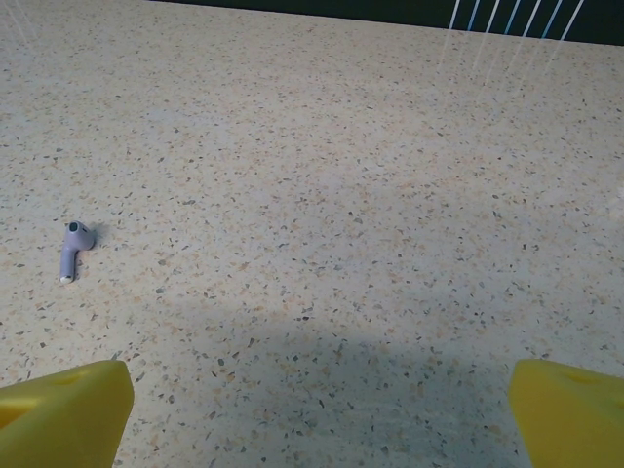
Input: Estimate the camera's range to point [113, 201]. Use centimeters. No need to be exact. Number only.
Output: 23
Input: Point [168, 62] is how far from the camera, in centimeters? No need to be exact. Number only.
Output: 33
Input: How far does point [292, 163] lie from the point of view of this shot, in centimeters? No need to be exact. Number only.
Output: 25
Input: Need the farther of point [360, 161] and point [385, 429] from the camera.
Output: point [360, 161]
Input: What depth does the camera see point [125, 422] at, in centimeters? No need to be exact. Number only.
Output: 9
